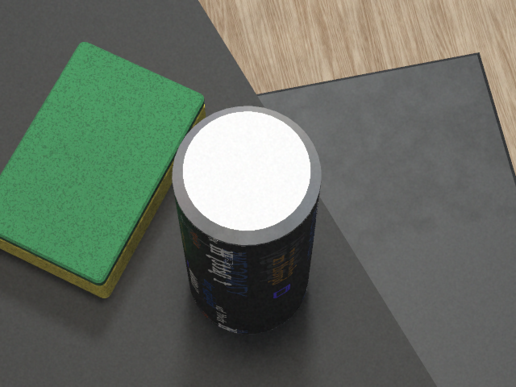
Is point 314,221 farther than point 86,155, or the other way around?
point 86,155

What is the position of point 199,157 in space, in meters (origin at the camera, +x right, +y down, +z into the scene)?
(-0.021, -0.013, 0.467)

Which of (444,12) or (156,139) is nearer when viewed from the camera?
(156,139)

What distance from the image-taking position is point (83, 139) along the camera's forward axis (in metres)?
0.586

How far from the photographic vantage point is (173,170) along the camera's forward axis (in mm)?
470

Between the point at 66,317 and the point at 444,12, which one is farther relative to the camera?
the point at 444,12

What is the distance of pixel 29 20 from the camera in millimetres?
636

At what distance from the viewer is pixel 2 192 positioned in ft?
1.895

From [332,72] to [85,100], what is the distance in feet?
2.918

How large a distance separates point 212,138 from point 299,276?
0.087 metres

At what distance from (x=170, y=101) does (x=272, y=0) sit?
0.921m

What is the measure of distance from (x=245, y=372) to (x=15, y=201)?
0.410 feet

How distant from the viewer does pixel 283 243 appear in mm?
470

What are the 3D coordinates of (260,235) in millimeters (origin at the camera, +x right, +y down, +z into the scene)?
(1, 14, 459)

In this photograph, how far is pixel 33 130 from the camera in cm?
58.8

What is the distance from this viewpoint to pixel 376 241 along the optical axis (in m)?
0.598

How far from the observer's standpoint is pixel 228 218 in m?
0.460
